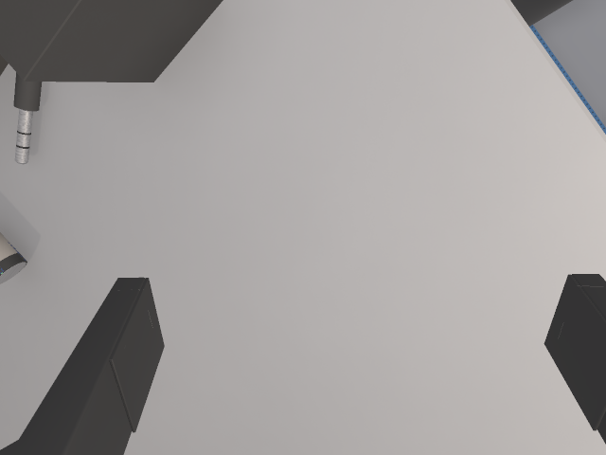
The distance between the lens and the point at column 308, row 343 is 251 millimetres.
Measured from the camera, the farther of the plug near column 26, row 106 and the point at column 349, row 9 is the plug near column 26, row 106.
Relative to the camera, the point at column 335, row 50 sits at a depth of 208 millimetres.
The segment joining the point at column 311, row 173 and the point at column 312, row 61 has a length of 50 millimetres.
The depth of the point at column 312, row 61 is 212 millimetres.
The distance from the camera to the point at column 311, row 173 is 226 millimetres.
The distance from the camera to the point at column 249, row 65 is 219 millimetres.
